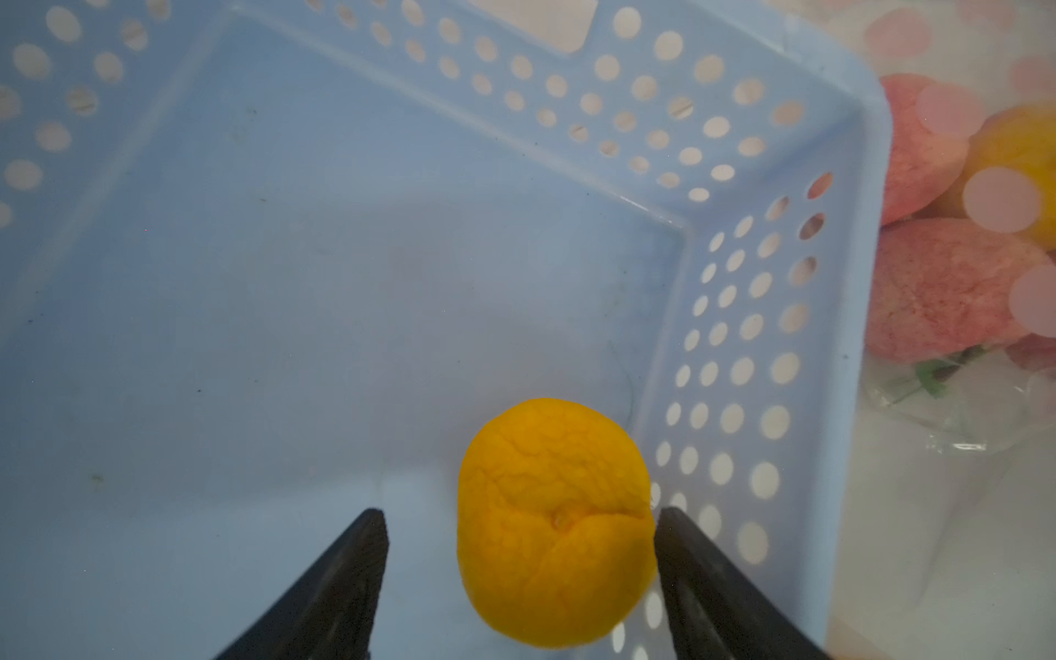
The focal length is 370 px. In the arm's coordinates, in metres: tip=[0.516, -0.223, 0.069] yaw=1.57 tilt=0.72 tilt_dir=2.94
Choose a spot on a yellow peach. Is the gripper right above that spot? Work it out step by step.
Yellow peach: pixel (554, 526)
Spot straight below the gripper: (522, 529)
Gap right in the picture ≈ 0.008 m
Gap up in the picture ≈ 0.001 m
Picture right, in the arm's axes = (cos(yaw), sin(yaw)) = (cos(1.57), sin(1.57)) = (0.001, 1.000)
Picture up, in the arm's axes = (-sin(yaw), cos(yaw)) = (-1.000, 0.001)
Move = gap right × picture right + gap up × picture up = 0.008 × (0.001, 1.000) + 0.001 × (-1.000, 0.001) = (-0.001, 0.008) m
Target = tip + move = (0.516, -0.223) + (-0.001, 0.008) = (0.515, -0.215) m
Distance to move = √((-0.001)² + 0.008²) = 0.008 m
Lined up (within 0.02 m)? 0.008 < 0.02, so yes
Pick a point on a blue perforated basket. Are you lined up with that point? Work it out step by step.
Blue perforated basket: pixel (868, 229)
Spot straight below the gripper: (522, 529)
Gap right in the picture ≈ 0.093 m
Gap up in the picture ≈ 0.074 m
Picture right, in the arm's axes = (cos(yaw), sin(yaw)) = (cos(1.57), sin(1.57)) = (0.001, 1.000)
Picture up, in the arm's axes = (-sin(yaw), cos(yaw)) = (-1.000, 0.001)
Move = gap right × picture right + gap up × picture up = 0.093 × (0.001, 1.000) + 0.074 × (-1.000, 0.001) = (-0.074, 0.093) m
Target = tip + move = (0.516, -0.223) + (-0.074, 0.093) = (0.442, -0.130) m
Distance to move = √((-0.074)² + 0.093²) = 0.119 m
Lined up (within 0.02 m)? 0.119 ≥ 0.02, so no
